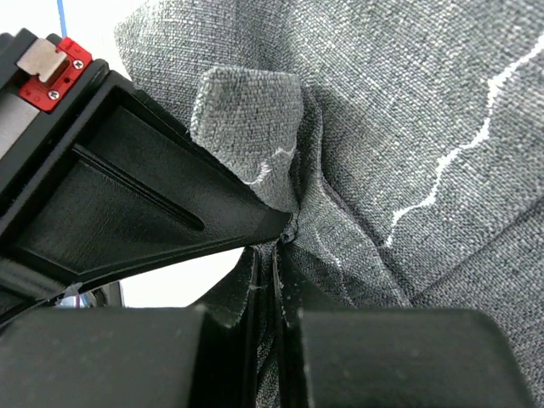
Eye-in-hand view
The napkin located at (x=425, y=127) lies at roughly 8.9 centimetres from the camera.
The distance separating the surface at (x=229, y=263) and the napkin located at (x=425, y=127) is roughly 12.7 centimetres.
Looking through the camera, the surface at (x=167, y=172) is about 11.0 centimetres away.
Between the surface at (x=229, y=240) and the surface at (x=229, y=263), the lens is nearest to the surface at (x=229, y=240).
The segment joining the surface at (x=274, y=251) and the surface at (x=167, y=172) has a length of 5.3 centimetres.
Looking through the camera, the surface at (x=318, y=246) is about 12.4 centimetres away.
